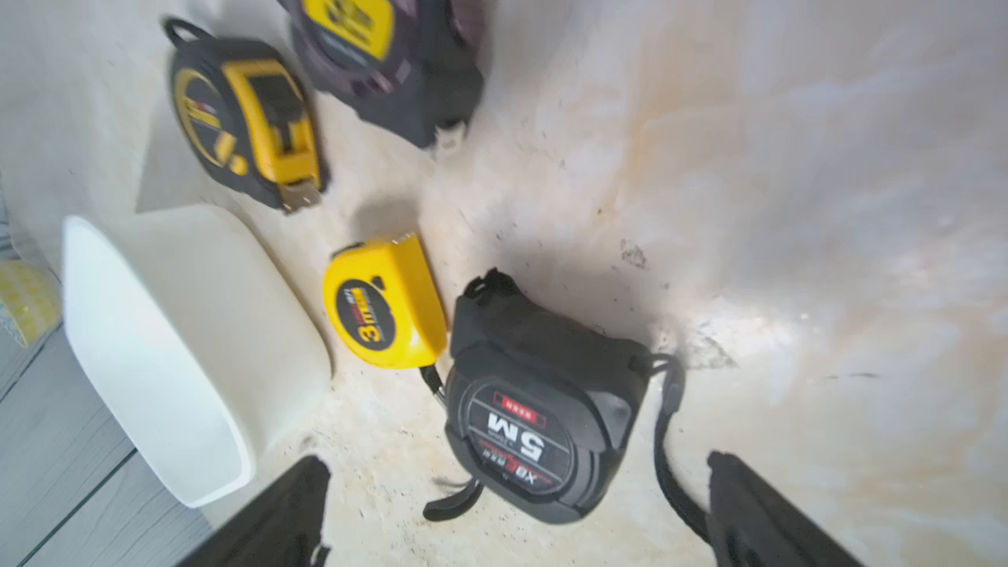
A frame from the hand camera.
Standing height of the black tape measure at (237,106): 3.0 centimetres.
